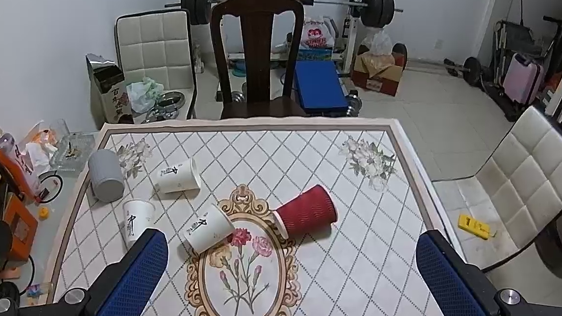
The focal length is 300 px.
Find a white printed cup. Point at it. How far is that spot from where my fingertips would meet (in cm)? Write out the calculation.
Where the fingertips would meet: pixel (293, 228), depth ≈ 12.9 cm
White printed cup: pixel (208, 228), depth ≈ 55.1 cm
Forward = object depth − fingertip depth = 55.1 − 12.9 = 42.2 cm
Right of the fingertips ≈ -16.0 cm
Down from the fingertips ≈ 12.4 cm
Distance = √(forward² + right² + down²) = √(42.2² + (-16.0)² + 12.4²) = 46.8 cm
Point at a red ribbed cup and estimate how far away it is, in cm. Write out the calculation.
Location: (306, 210)
Opposite edges: (283, 225), (332, 201)
Span in pixels = √((332 − 283)² + (225 − 201)²) = 55 px
Real span ≈ 10.7 cm
Depth = focal length × real span ÷ span in pixels = 300 × 10.7 ÷ 55 = 58.4 cm
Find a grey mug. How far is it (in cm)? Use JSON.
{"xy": [106, 176], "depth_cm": 60.1}
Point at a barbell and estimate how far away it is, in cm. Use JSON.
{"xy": [371, 7], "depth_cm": 199.3}
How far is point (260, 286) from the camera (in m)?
0.528
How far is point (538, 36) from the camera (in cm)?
252.7
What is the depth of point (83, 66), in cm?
106.2
